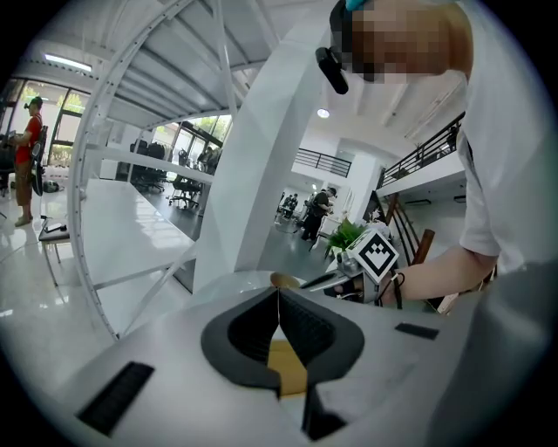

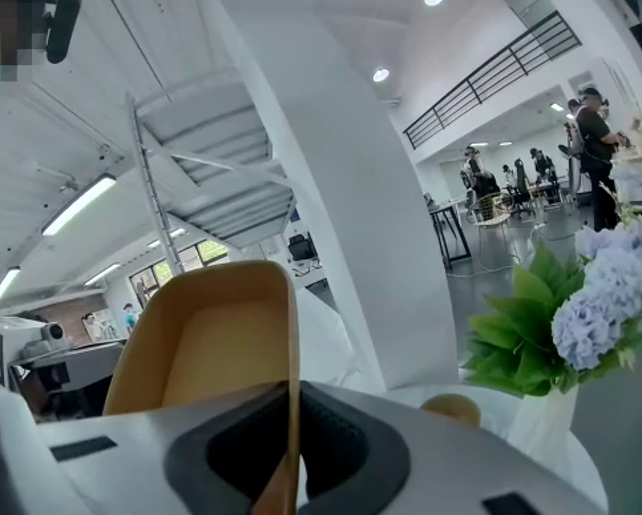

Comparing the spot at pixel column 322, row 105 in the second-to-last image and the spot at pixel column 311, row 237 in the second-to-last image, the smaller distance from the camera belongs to the spot at pixel column 311, row 237 in the second-to-last image.
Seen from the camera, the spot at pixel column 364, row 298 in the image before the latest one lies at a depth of 0.2 m.
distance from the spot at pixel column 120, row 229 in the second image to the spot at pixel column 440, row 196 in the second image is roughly 7.3 m
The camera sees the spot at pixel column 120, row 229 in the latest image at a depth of 2.6 m.
